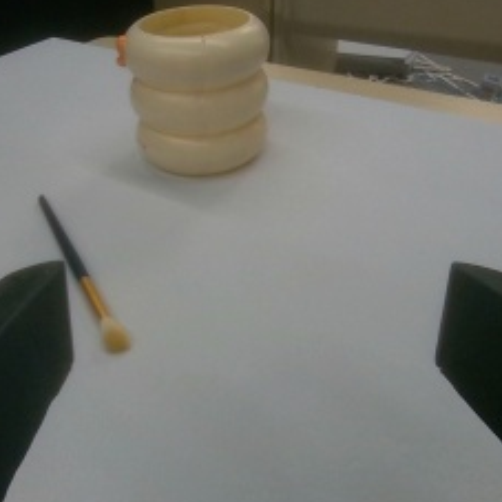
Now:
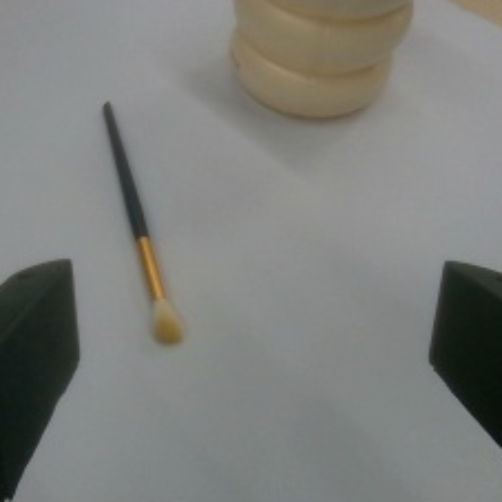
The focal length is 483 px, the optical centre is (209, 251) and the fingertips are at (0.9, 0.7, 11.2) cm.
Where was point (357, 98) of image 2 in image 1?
[245, 149]
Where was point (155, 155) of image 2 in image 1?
[87, 222]
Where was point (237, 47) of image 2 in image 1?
[141, 134]
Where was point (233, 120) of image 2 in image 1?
[149, 188]
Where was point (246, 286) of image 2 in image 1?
[182, 297]
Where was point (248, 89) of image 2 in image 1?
[156, 163]
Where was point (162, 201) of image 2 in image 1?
[96, 250]
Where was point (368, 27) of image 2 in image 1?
[234, 91]
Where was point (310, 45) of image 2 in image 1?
[193, 114]
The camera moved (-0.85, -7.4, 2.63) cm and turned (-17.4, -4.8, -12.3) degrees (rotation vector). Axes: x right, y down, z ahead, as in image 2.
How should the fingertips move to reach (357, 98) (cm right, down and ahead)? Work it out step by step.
In image 1: (245, 149)
Lens distortion: small
With the camera's turn undone = (245, 149) rotated by (17.4, 4.8, 12.3) degrees = (334, -5)
Shift in y = -5 − 98 = -103 px
Pixels from centre = -5 − 251 = -256 px
Depth = (focal length × move down − pixels from centre × move ahead) ÷ shift = (483 × (-7.4) − (-256) × 2.63) ÷ (-103) = (-3574.2 − (-673.28)) ÷ (-103) = -2900.92 ÷ (-103) = 28.2 cm
Right of the camera = (x − centre x) × depth ÷ focal length = (357 − 209) × 28.2 ÷ 483 = 8.6 cm
Down from the camera = (y − centre y) × depth ÷ focal length = (98 − 251) × 28.2 ÷ 483 = -8.9 cm
From the fingertips = (right, down, depth) − fingertips = (8.6, -8.9, 28.2) − (0.9, 0.7, 11.2) = (7.7, -9.6, 17.0) cm
Between the fingers? no
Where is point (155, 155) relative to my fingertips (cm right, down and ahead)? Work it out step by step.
In image 1: (87, 222)
Lens distortion: small
With the camera's turn undone = (87, 222) rotated by (17.4, 4.8, 12.3) degrees = (148, 47)
Shift in y = 47 − 155 = -108 px
Pixels from centre = 47 − 251 = -204 px
Depth = (focal length × move down − pixels from centre × move ahead) ÷ shift = (483 × (-7.4) − (-204) × 2.63) ÷ (-108) = (-3574.2 − (-536.52)) ÷ (-108) = -3037.68 ÷ (-108) = 28.1 cm
Right of the camera = (x − centre x) × depth ÷ focal length = (155 − 209) × 28.1 ÷ 483 = -3.1 cm
Down from the camera = (y − centre y) × depth ÷ focal length = (155 − 251) × 28.1 ÷ 483 = -5.6 cm
From the fingertips = (right, down, depth) − fingertips = (-3.1, -5.6, 28.1) − (0.9, 0.7, 11.2) = (-4.0, -6.3, 16.9) cm
Between the fingers? no
